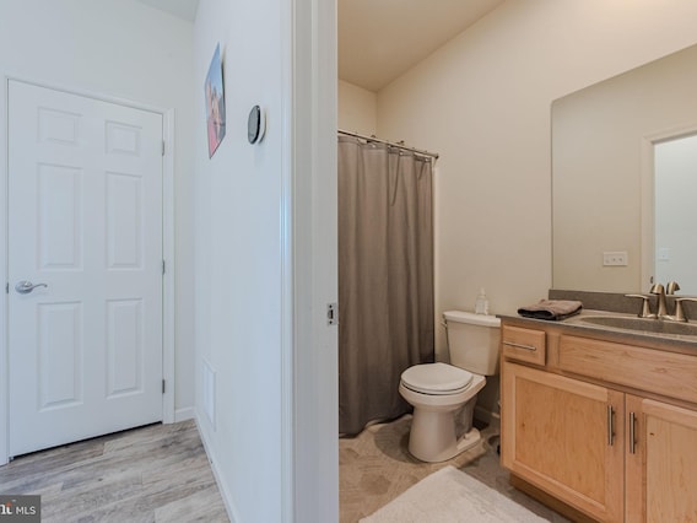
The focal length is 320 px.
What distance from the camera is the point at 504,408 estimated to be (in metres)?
1.52

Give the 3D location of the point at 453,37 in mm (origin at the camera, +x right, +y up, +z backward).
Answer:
(736, 1570, -2273)

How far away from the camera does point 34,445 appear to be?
1.84 meters

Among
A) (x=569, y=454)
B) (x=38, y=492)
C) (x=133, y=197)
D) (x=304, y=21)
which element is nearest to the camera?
(x=304, y=21)

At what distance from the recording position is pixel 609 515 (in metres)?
1.16

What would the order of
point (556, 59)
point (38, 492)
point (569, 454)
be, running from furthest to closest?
1. point (556, 59)
2. point (38, 492)
3. point (569, 454)

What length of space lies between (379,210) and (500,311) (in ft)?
3.32

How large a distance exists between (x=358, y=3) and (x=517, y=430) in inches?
98.0

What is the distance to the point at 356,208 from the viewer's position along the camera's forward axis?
212cm

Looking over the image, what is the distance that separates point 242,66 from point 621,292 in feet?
6.48

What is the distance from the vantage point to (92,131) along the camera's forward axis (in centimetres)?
199

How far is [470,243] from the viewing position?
2248 millimetres

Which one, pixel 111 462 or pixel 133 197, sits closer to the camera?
pixel 111 462

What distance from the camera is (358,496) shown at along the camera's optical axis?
1498mm

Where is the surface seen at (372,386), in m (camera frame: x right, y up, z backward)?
(0.16, -0.83, -2.17)

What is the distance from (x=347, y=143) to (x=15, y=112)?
1.86 meters

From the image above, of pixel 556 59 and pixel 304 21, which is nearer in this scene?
pixel 304 21

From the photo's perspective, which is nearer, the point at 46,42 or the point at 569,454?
the point at 569,454

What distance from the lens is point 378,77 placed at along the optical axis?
2750 mm

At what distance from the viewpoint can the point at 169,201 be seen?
2227 mm

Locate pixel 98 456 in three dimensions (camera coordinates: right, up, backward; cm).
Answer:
(-140, -109, -182)

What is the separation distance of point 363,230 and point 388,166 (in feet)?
1.65

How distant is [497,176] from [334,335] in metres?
1.72
